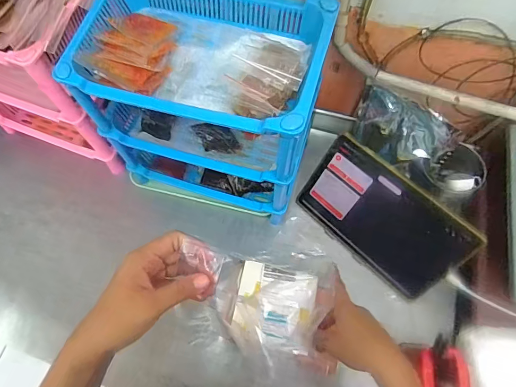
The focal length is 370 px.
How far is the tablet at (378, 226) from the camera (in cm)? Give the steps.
Opposite edges: (321, 160), (462, 265)
True span ≈ 28.7 cm
Span in the image = √((462 − 321)² + (265 − 160)²) = 176 px
Depth = focal length × true span / span in the image = 370 × 28.7 / 176 = 60.3 cm
